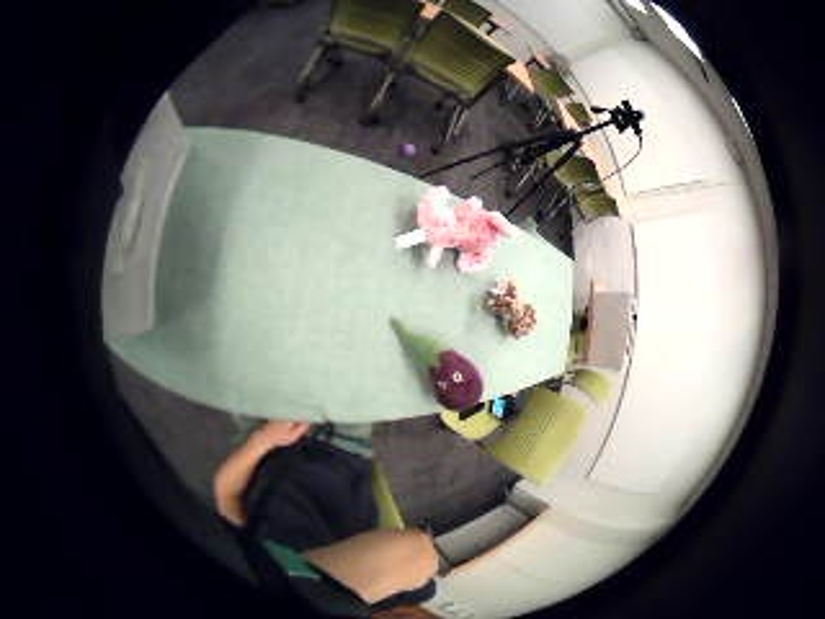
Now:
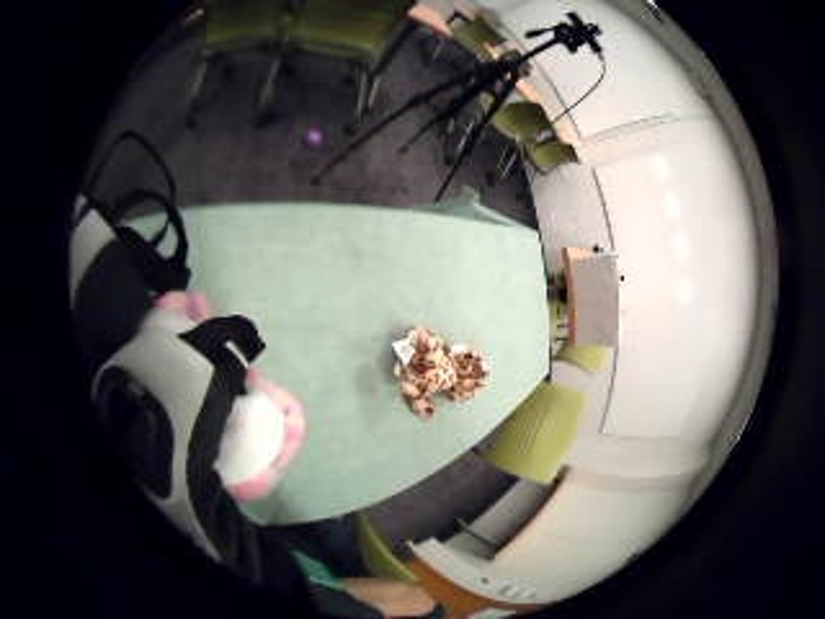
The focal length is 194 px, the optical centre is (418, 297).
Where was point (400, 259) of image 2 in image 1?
[494, 247]
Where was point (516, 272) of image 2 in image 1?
[550, 281]
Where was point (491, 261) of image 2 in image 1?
[536, 267]
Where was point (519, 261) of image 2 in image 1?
[553, 276]
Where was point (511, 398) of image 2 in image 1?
[532, 372]
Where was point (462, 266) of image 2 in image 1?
[521, 264]
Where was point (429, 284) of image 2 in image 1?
[504, 266]
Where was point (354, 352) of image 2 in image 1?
[467, 284]
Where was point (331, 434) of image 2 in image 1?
[441, 328]
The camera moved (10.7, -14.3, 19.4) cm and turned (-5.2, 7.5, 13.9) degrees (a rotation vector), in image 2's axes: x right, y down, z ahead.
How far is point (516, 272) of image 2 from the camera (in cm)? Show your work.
Match in image 1: (550, 281)
Lens distortion: too large to triangulate
Estimated depth ≈ 41.8 cm
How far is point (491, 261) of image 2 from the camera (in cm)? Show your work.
Match in image 1: (536, 267)
Lens distortion: too large to triangulate
Estimated depth ≈ 35.6 cm
